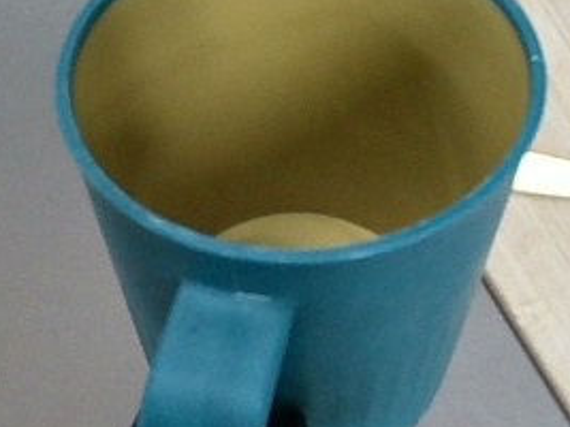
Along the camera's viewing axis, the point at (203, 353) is 118 mm out.
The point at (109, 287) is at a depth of 482 mm.
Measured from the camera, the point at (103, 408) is 477 mm away.
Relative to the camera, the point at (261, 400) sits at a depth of 115 mm.
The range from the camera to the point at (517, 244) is 466 mm.
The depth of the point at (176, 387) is 116 mm.
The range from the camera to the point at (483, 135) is 159 mm.
